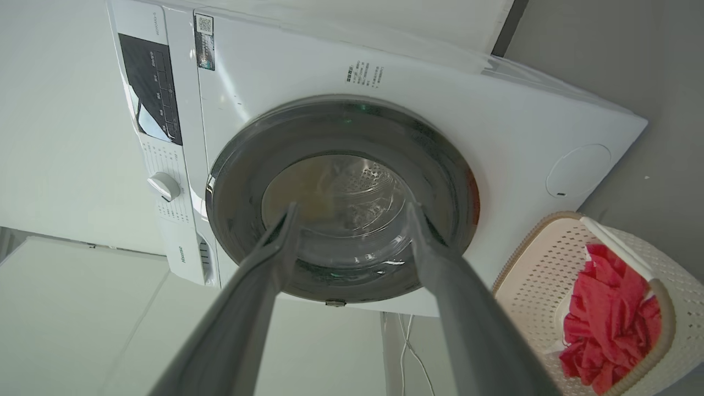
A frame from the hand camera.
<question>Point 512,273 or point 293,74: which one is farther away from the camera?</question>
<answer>Point 512,273.</answer>
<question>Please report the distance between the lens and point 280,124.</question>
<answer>37.7 cm.</answer>
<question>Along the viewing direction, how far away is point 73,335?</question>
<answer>107.4 cm.</answer>
